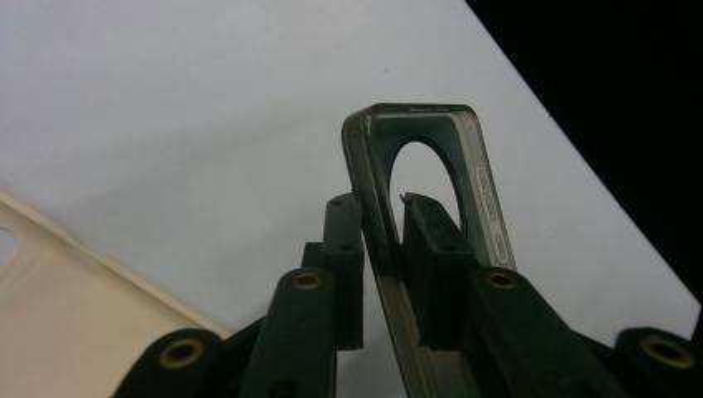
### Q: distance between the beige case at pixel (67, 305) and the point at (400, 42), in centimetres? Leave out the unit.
31.1

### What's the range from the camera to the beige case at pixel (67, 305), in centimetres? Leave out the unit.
15.5

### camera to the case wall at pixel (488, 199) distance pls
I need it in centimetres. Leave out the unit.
13.5

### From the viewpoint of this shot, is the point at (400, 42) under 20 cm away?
Nope

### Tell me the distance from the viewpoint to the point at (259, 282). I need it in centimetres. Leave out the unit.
19.7

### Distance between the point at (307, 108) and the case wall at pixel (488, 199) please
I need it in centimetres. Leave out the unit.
16.3

